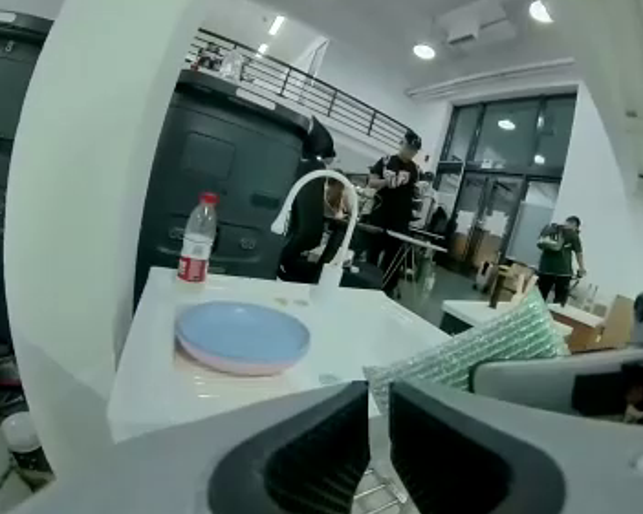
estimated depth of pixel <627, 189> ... 265.0 cm
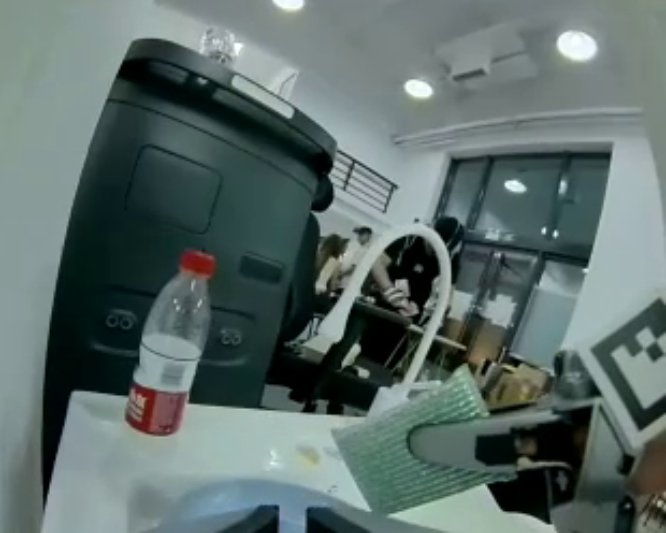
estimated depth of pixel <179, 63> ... 47.2 cm
